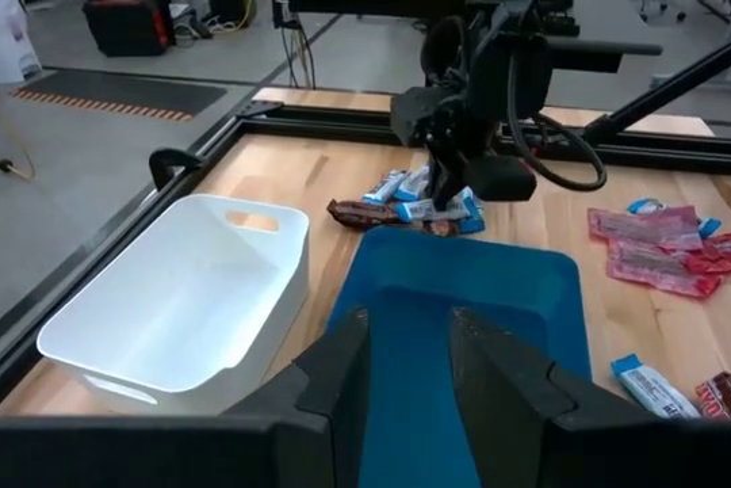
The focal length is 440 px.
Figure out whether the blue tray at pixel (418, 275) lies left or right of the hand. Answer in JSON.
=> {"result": "right"}
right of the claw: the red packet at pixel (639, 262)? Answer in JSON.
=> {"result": true}
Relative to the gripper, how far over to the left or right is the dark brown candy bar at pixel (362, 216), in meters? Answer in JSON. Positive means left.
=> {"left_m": 0.021}
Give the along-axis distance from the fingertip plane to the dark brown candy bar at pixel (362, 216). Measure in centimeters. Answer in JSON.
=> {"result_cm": 38.2}
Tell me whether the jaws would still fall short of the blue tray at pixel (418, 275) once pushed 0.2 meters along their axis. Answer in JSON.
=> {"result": true}
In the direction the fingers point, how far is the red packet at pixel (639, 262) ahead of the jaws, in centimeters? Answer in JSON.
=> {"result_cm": 32.5}
